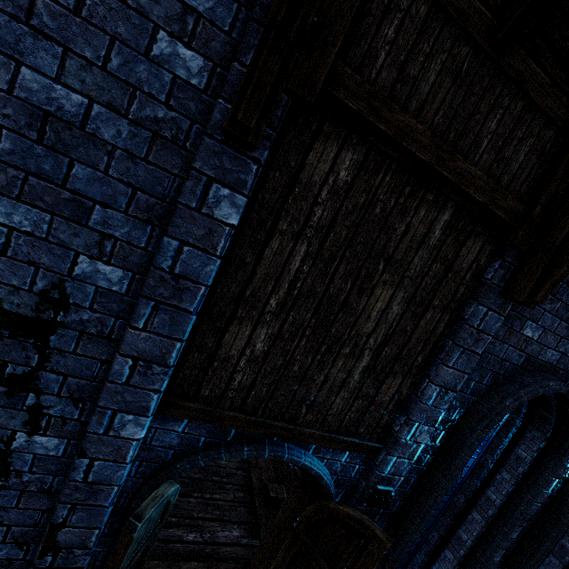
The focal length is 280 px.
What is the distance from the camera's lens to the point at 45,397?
85.0 inches

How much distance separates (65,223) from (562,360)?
18.0 feet

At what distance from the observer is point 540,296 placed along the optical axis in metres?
2.64

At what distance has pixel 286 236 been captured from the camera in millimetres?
2348

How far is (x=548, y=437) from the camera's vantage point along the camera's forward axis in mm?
3947

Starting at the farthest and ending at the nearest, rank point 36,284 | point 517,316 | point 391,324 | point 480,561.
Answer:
point 480,561, point 517,316, point 391,324, point 36,284

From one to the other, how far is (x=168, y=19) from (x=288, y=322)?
225 cm

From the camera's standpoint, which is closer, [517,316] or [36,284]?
[36,284]

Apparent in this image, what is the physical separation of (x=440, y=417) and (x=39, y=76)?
450cm

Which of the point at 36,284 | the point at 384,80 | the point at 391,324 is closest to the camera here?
the point at 36,284

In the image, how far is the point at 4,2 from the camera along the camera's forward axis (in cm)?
152

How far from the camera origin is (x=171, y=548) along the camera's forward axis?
4.24 m

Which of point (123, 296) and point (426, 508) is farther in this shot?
point (426, 508)

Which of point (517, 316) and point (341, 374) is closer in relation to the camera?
point (341, 374)

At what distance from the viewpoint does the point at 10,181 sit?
1.74 m

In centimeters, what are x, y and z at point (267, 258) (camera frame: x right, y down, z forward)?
(-14, -22, 236)

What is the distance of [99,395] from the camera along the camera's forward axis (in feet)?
7.41

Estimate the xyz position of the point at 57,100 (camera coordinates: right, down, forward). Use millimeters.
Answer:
(-1350, -1091, 1691)

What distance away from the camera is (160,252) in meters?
2.01

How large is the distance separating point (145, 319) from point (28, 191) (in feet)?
3.51

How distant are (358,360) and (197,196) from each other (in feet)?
7.06

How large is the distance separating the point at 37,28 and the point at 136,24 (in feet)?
1.70

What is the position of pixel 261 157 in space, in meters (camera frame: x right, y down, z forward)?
(-0.16, -0.89, 2.00)
